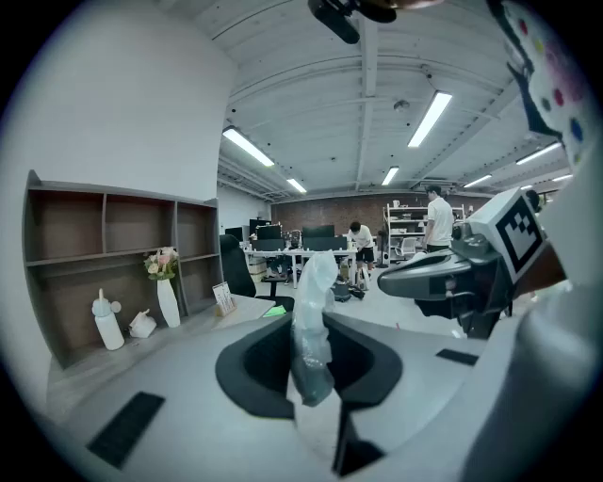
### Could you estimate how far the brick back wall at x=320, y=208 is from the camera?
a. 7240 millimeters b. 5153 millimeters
b

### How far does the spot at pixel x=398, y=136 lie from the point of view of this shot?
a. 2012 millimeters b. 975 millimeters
a

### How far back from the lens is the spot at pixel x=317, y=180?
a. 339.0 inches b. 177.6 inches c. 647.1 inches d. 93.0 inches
b

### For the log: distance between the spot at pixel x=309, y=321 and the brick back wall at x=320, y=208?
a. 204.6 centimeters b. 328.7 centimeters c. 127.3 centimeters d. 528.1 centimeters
d

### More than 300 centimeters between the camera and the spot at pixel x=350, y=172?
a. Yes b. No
a

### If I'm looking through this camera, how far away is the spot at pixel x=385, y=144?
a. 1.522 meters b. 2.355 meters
b

